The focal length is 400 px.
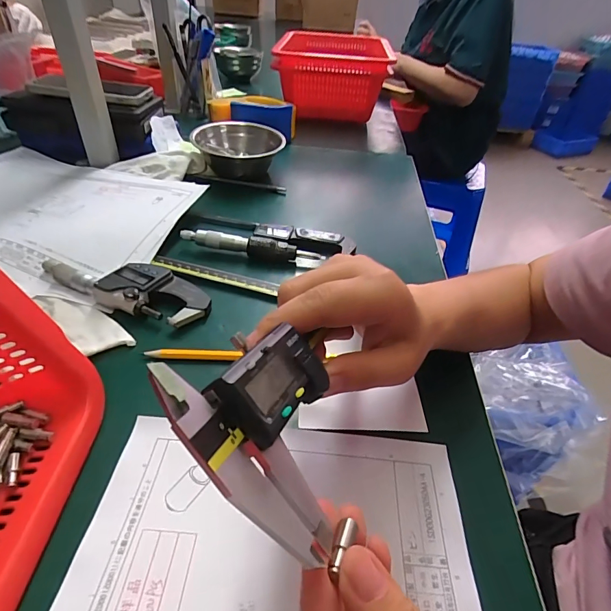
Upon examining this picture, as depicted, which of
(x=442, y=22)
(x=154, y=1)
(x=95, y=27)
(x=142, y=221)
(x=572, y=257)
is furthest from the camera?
(x=95, y=27)

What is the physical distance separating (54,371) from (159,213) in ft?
0.769

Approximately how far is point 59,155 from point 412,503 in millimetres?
609

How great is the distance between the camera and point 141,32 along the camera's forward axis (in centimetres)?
131.0

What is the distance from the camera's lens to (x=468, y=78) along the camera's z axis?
0.940 m

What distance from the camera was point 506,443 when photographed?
2.001 feet

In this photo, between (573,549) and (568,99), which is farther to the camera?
(568,99)

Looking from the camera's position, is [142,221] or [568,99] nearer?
[142,221]

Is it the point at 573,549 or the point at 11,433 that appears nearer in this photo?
the point at 11,433

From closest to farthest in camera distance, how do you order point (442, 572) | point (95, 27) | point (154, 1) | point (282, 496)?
point (282, 496)
point (442, 572)
point (154, 1)
point (95, 27)

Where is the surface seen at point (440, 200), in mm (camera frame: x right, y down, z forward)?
(423, -330, 1246)

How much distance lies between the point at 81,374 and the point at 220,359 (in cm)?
9.7

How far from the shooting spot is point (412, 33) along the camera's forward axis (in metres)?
1.088

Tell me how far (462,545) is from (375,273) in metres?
0.161

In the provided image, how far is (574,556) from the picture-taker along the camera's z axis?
30.0 centimetres

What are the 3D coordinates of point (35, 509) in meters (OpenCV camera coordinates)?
(-0.147, 0.111, 0.216)

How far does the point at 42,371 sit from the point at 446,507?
0.265m

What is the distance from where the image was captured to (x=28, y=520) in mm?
211

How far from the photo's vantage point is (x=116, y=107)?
0.520 metres

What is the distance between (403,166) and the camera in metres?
0.753

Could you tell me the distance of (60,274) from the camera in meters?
0.363

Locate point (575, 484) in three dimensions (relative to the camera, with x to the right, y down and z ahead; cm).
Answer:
(37.0, 24.6, 54.4)

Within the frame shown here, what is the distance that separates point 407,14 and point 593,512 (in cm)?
124.7
